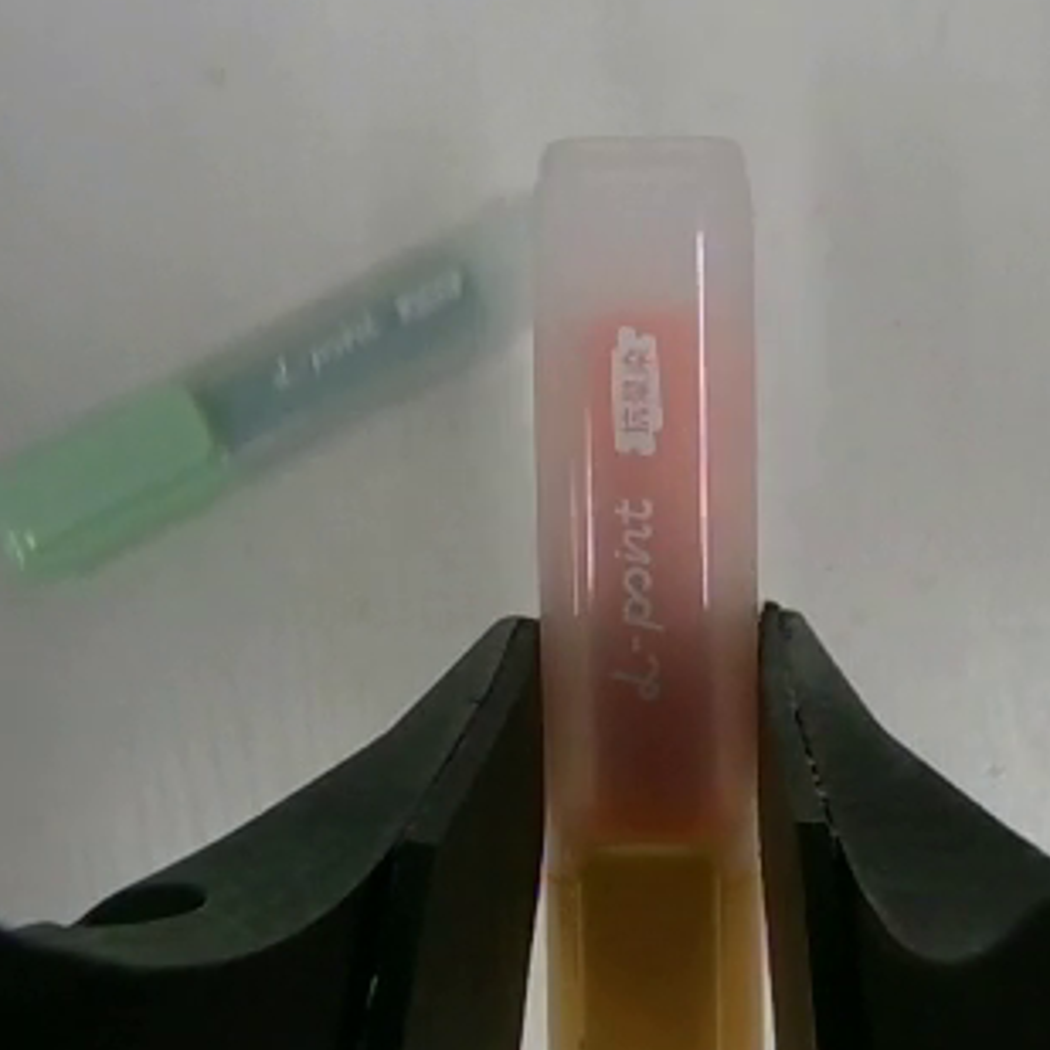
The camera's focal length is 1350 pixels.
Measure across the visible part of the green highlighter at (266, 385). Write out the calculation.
Physical size ≈ 2.4 cm
Edge pixels: (242, 340), (298, 445)
Size in the image = √((298 - 242)² + (445 - 340)²) = 119 px
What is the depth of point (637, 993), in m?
0.137
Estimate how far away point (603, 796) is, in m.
0.134
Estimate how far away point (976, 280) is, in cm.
26.0
